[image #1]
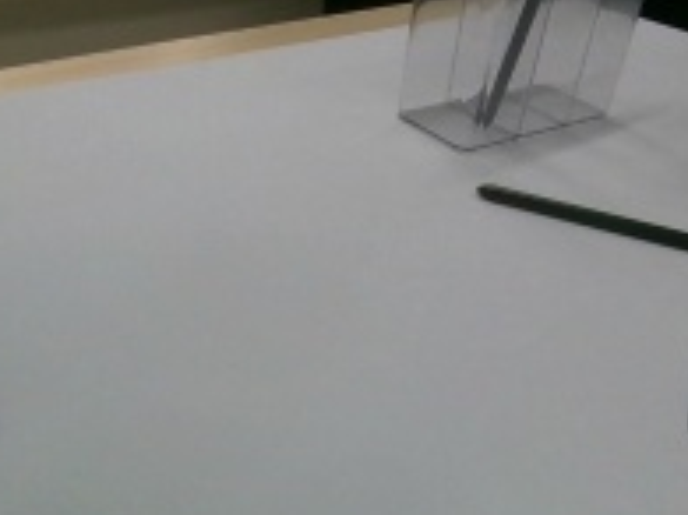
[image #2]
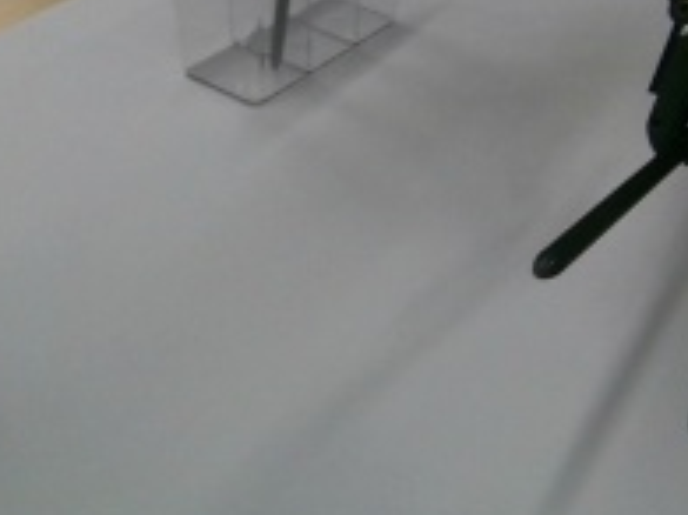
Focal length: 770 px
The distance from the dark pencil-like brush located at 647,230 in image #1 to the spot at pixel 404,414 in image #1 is 174 millimeters.
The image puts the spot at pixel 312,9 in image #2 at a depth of 392 millimeters.
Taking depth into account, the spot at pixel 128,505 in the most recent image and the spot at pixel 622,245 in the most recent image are 216 millimeters apart.
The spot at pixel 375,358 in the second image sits 276 millimeters from the camera.
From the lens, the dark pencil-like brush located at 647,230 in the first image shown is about 362 millimeters away.
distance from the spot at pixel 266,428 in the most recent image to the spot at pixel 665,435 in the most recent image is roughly 128 millimeters
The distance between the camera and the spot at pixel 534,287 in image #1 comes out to 320 millimeters.
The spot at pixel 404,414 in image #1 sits 250 millimeters from the camera.
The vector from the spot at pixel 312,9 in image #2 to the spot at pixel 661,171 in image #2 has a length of 211 millimeters.
